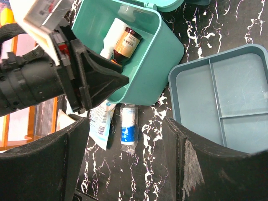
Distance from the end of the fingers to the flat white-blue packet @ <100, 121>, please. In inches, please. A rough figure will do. 11 inches from the fingertips.
